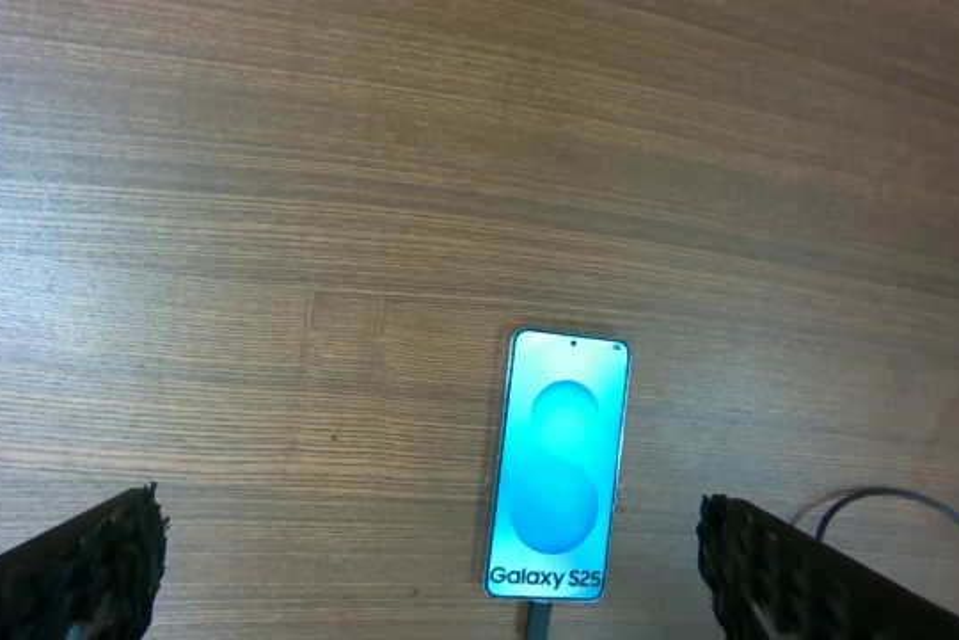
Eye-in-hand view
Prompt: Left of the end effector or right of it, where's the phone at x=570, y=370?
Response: Right

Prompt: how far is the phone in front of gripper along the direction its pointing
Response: 8.0 in

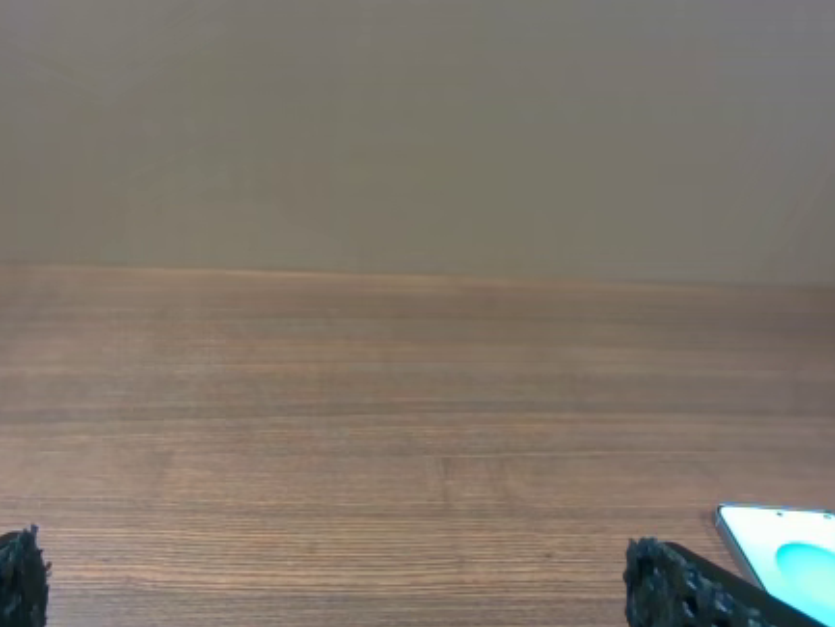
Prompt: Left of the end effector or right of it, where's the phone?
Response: Right

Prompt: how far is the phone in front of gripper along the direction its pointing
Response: 6.9 in

